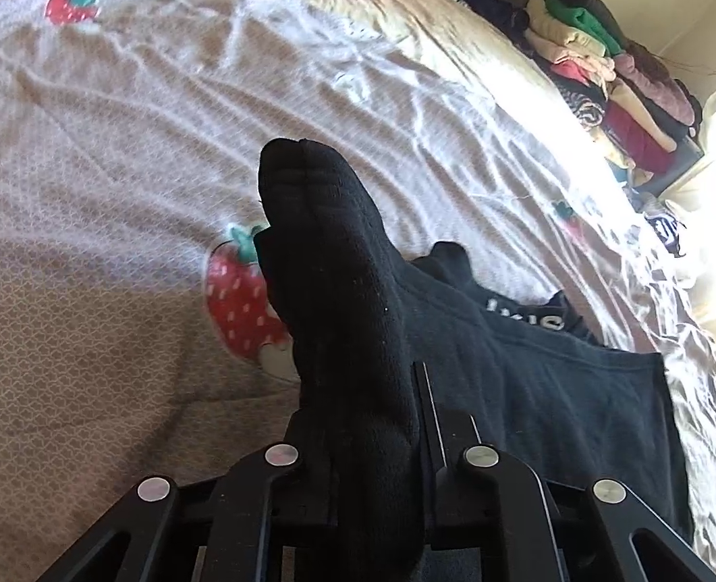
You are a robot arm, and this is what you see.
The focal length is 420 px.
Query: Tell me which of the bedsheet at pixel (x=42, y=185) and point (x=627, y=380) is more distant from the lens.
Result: Point (x=627, y=380).
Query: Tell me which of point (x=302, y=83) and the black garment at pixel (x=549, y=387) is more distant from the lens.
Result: Point (x=302, y=83).
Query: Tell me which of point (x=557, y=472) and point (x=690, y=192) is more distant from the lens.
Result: Point (x=690, y=192).
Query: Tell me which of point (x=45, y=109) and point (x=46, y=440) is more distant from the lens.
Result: Point (x=45, y=109).
